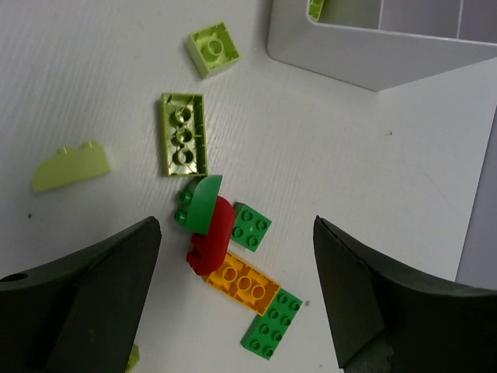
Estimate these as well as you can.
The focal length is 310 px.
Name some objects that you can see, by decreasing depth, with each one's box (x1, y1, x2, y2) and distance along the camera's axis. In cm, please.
- green toy brick: [241, 289, 302, 360], 28.1 cm
- green toy brick: [231, 203, 272, 252], 26.3 cm
- orange toy brick: [206, 252, 280, 316], 26.0 cm
- green toy brick: [186, 23, 240, 78], 25.3 cm
- red toy brick: [186, 197, 236, 276], 23.7 cm
- green toy brick: [161, 93, 207, 176], 23.7 cm
- green curved toy brick: [175, 176, 222, 235], 23.2 cm
- white divided box: [268, 0, 497, 91], 23.1 cm
- lime green toy brick: [32, 141, 111, 192], 19.9 cm

